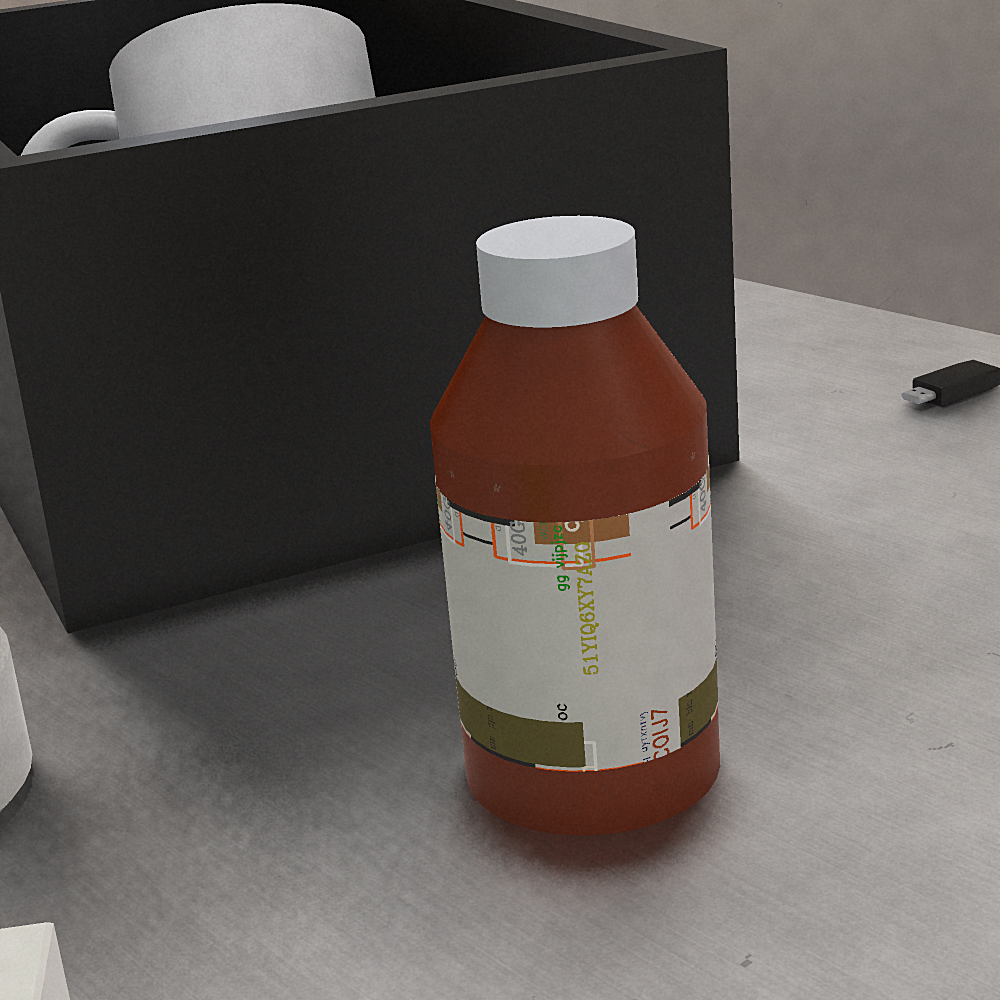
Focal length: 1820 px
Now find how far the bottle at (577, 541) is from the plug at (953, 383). About 26.1 cm apart.
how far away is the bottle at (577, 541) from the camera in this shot 33.7 cm, roughly.
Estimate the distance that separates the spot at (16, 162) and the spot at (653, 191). Around 17.0 cm, point to point.
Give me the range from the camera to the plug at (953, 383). Roughly 56.2 cm.
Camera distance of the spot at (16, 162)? 42.6 cm from the camera.
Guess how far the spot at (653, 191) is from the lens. Somewhere near 49.4 cm.
